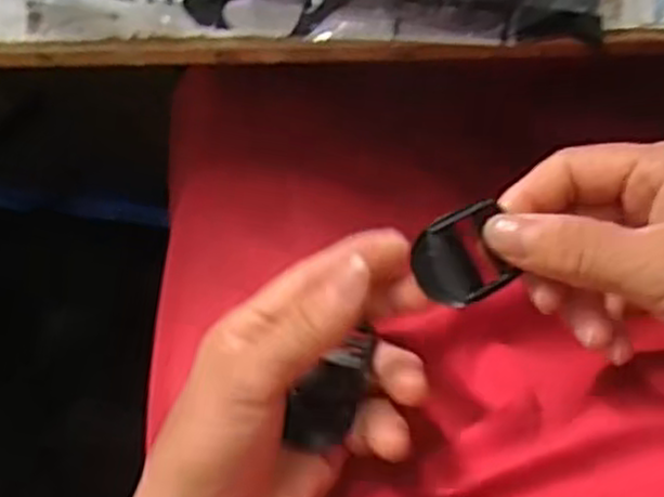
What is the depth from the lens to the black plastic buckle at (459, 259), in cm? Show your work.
Edges: (411, 248), (500, 212)
True size parallel to the image plane ≈ 3.4 cm
Apparent size = √((500 - 411)² + (248 - 212)²) = 96 px
Focal length ≈ 810 px
Distance from the camera = focal length × true size / apparent size = 810 × 3.4 / 96 = 28.7 cm
